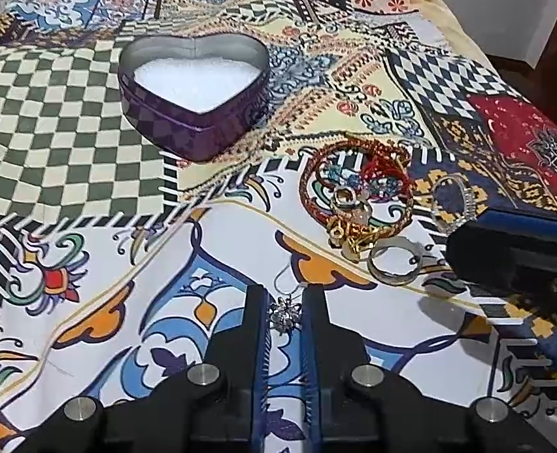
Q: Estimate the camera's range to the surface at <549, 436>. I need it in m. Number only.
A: 0.091
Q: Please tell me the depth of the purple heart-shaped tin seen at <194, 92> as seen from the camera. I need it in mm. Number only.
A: 234
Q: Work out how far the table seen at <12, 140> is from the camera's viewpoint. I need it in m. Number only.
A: 0.212
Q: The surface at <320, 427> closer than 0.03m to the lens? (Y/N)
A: N
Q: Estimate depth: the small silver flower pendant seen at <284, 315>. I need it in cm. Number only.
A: 13.5
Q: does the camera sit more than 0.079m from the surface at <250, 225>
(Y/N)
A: Y
